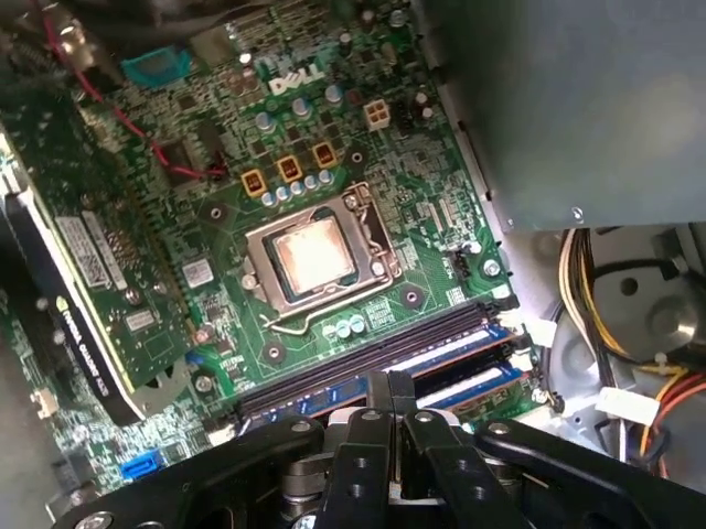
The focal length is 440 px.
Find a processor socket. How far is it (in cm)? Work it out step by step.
Pixel: (322, 258)
Endpoints: (250, 289), (385, 229)
Size in the image = √((385 - 250)² + (289 - 229)²) = 148 px
Actual size ≈ 7.3 cm
Depth = focal length · actual size / size in the image = 440 · 7.3 / 148 = 21.7 cm
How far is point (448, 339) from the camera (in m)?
0.210
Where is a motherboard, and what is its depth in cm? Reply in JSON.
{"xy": [280, 230], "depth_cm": 21.2}
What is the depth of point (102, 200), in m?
0.176
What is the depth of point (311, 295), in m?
0.214
